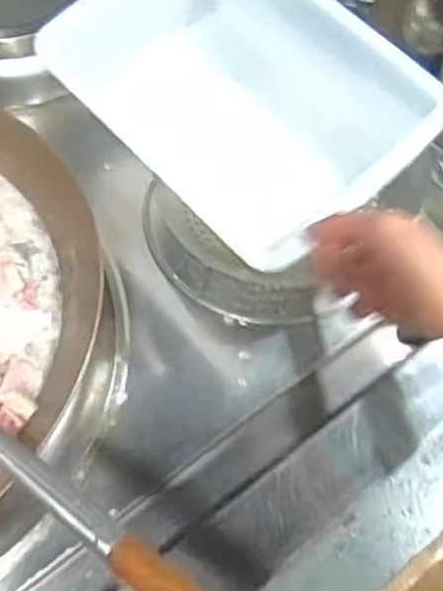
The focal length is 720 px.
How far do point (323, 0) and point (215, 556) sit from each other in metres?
0.585

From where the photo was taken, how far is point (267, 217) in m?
0.683

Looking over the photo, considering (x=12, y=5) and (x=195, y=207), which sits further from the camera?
(x=12, y=5)

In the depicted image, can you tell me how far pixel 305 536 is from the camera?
2.176 ft

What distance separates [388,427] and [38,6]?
30.58 inches

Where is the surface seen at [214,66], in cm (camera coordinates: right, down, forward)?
(-0.8, -27.2, 84.0)

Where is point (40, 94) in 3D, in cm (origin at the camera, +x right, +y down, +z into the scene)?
(-26.1, -28.9, 101.3)

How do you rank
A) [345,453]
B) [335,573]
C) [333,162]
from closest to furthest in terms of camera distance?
1. [345,453]
2. [333,162]
3. [335,573]

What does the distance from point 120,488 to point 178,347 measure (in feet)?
0.510

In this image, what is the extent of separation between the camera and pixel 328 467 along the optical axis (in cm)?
68.2

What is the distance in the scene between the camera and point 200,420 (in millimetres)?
752

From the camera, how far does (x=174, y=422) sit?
75.3 centimetres

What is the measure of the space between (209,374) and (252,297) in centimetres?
10.5

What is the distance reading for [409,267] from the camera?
0.465m

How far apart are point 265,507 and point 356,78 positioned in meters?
0.459

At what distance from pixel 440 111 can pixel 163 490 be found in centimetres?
46.6

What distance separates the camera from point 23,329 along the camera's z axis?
660mm

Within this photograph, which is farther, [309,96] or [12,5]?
[12,5]

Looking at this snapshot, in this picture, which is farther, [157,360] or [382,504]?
[382,504]

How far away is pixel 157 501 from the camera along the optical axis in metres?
0.715

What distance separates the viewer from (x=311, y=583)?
4.598 feet

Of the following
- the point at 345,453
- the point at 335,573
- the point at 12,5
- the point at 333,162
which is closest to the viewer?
the point at 345,453

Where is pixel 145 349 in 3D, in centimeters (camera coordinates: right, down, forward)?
(-8.2, 5.8, 78.9)
